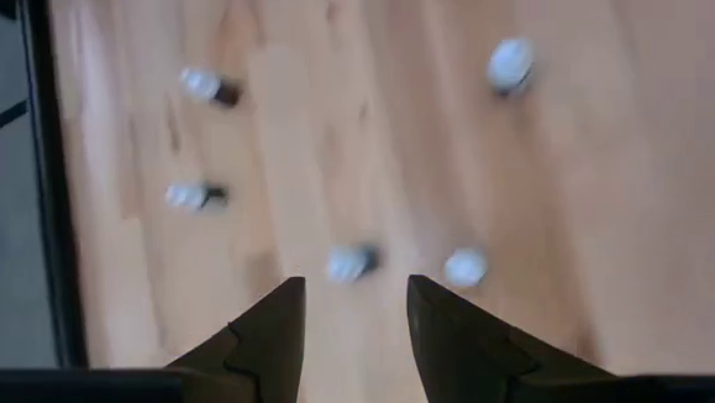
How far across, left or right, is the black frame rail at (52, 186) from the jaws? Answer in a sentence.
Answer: Centering the tool tip on the black frame rail at (52, 186) calls for a sideways translation of 27.2 cm left.
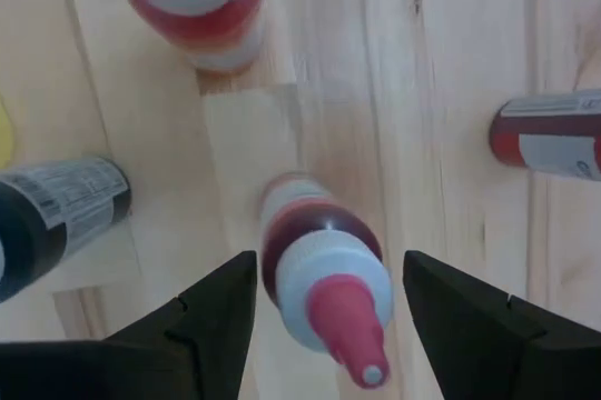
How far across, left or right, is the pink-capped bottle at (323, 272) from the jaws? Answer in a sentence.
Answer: Centering the tool tip on the pink-capped bottle at (323, 272) calls for a sideways translation of 0.4 cm left.
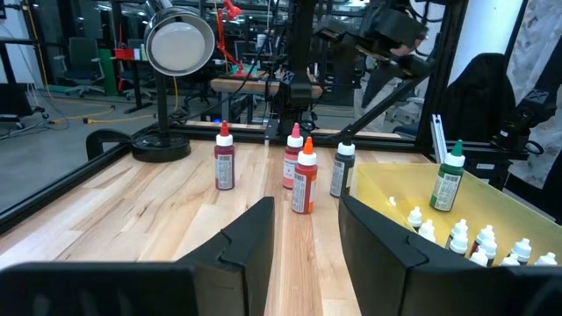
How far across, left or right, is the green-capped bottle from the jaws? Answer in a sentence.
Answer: Centering the tool tip on the green-capped bottle calls for a sideways translation of 26.0 cm right.
